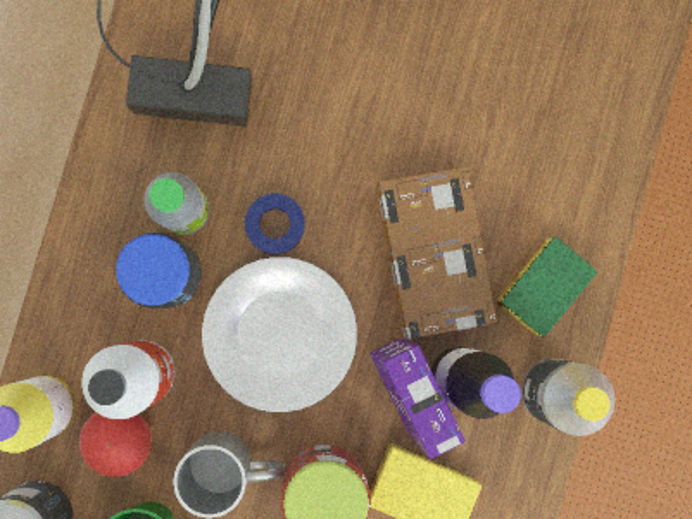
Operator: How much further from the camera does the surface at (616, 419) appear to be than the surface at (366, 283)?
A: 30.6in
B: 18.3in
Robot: A
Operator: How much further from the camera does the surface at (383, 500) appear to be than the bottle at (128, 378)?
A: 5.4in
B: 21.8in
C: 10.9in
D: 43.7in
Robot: A
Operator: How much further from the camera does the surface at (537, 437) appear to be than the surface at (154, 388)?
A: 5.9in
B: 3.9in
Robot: A
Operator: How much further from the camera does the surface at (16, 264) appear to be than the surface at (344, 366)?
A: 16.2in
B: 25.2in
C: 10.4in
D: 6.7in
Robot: A
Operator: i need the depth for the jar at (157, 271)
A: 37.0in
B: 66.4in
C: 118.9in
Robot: A
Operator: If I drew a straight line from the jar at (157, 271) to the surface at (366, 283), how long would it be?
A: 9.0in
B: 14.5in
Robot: A
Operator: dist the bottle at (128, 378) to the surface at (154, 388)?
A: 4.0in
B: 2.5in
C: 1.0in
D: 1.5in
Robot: D
